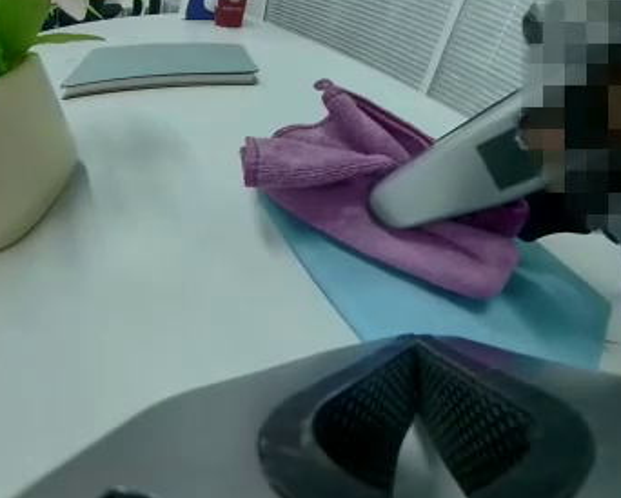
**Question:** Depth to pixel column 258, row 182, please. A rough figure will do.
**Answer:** approx. 14 centimetres

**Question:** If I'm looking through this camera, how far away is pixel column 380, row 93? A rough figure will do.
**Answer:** approx. 34 centimetres

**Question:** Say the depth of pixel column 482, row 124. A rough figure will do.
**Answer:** approx. 8 centimetres

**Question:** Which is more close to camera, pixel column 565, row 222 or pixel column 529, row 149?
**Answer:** pixel column 529, row 149

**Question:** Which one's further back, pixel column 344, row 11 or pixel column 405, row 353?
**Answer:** pixel column 344, row 11

